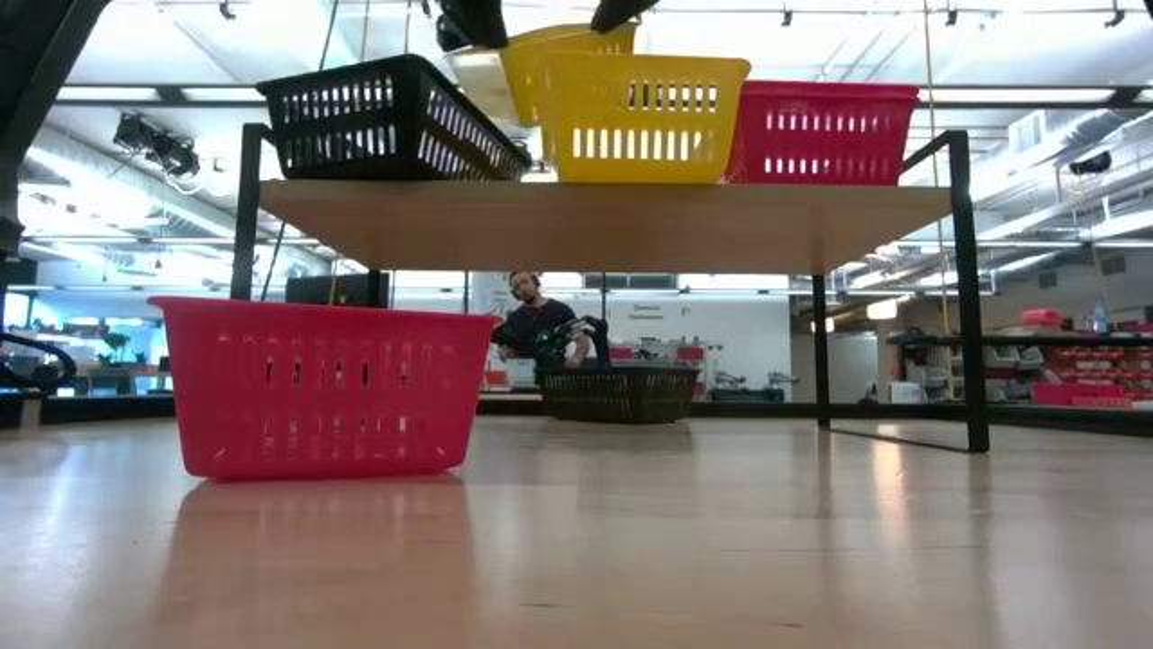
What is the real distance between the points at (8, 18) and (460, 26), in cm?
31.7
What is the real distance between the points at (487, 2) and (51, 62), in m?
0.321
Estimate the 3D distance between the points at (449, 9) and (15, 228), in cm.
37.4
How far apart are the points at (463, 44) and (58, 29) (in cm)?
32.6
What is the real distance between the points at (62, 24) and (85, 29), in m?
0.028
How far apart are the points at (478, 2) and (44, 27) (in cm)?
30.7
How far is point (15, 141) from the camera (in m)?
0.409
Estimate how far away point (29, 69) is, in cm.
39.7
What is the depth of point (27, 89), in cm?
40.1
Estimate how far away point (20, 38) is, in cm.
39.6
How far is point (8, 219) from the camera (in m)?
0.409
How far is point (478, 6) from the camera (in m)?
0.505
